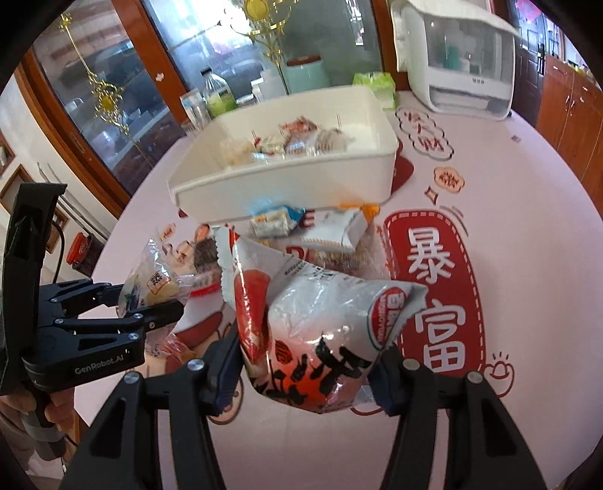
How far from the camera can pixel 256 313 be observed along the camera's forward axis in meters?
0.08

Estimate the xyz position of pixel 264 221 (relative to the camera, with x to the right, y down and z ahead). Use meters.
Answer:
(-0.045, -0.045, 0.268)

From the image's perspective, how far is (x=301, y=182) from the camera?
249mm

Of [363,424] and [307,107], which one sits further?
[307,107]

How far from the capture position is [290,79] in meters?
0.44

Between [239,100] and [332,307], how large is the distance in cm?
65.2

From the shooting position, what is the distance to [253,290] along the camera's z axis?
84 mm

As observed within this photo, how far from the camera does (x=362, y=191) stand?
253 millimetres

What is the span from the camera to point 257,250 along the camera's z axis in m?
0.09

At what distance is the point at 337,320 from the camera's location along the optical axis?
0.239 feet

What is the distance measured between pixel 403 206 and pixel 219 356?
26.5 cm

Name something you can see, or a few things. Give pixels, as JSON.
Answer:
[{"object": "white appliance", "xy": [460, 57]}]

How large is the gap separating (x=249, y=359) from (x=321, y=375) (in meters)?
0.03

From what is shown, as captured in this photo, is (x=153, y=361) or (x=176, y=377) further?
(x=153, y=361)

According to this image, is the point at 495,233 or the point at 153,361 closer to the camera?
the point at 495,233

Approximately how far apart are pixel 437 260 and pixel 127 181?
137.8cm

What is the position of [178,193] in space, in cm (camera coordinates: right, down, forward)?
(-16.8, -9.0, 27.0)

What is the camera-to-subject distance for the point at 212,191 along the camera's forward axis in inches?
10.58
